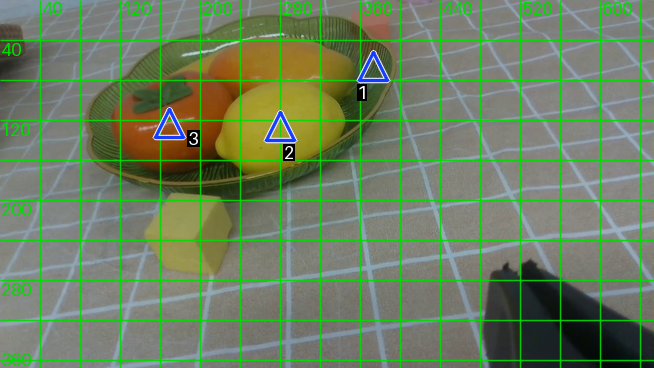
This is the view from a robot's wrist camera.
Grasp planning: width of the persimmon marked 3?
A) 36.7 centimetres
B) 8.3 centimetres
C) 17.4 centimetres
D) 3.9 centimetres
B

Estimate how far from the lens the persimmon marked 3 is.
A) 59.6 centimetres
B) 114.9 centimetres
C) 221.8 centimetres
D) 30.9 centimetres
D

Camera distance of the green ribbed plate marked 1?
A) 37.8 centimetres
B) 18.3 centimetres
A

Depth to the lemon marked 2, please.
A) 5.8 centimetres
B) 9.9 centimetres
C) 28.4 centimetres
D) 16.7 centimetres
C

